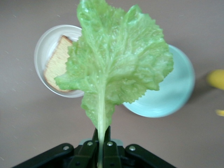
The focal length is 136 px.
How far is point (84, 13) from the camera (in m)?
0.12
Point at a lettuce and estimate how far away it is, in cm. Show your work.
Location: (115, 59)
Endpoints: (74, 89), (149, 16)
Span in pixels = sqrt((149 - 74)^2 + (89 - 16)^2) = 105 px
True span ≈ 10.7 cm
Distance = focal length * true span / span in pixels = 136 * 10.7 / 105 = 13.9 cm
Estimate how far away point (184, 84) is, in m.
0.35
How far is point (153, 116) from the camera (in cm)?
37.4
